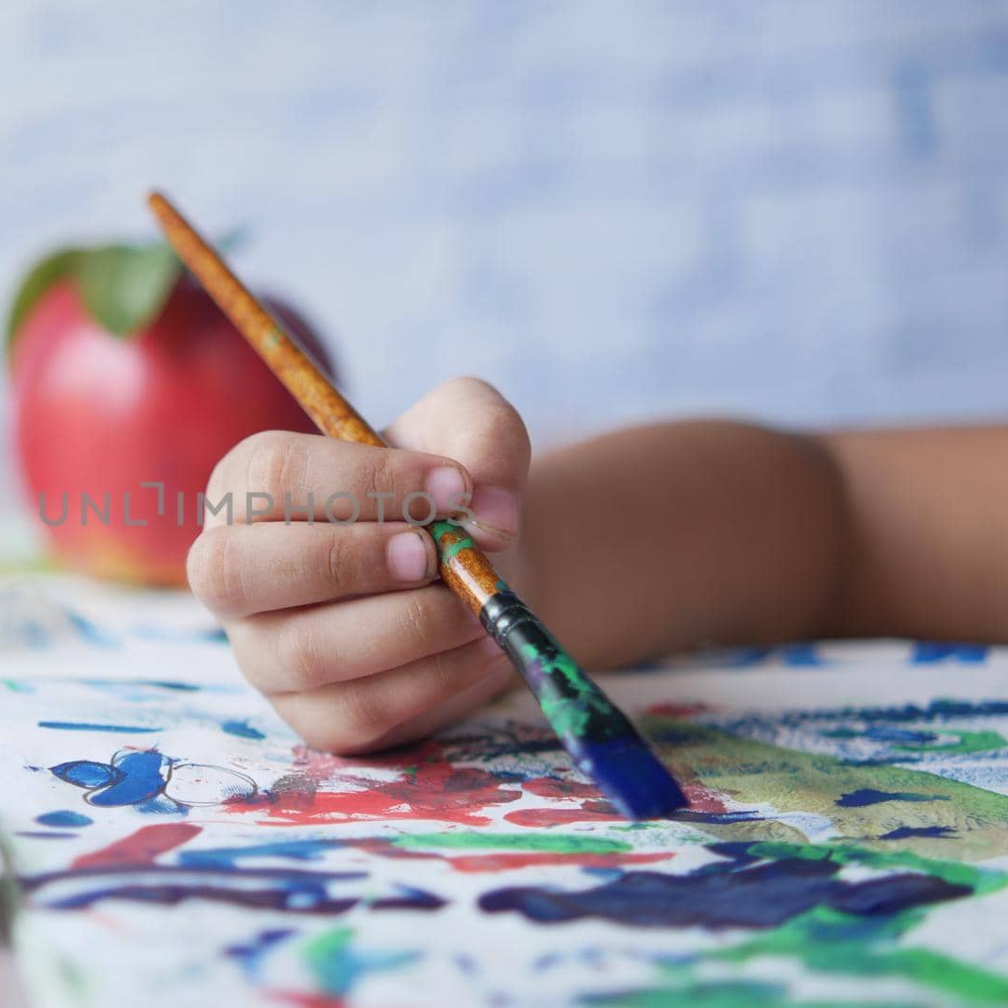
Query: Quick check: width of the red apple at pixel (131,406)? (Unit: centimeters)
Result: Somewhere near 8.2 cm.
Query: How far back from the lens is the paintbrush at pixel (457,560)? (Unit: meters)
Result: Approximately 0.393 m.
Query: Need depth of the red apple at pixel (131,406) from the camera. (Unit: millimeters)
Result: Estimated at 599 mm.
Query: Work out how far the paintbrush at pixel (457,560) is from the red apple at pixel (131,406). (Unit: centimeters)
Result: The distance is about 22.1 cm.
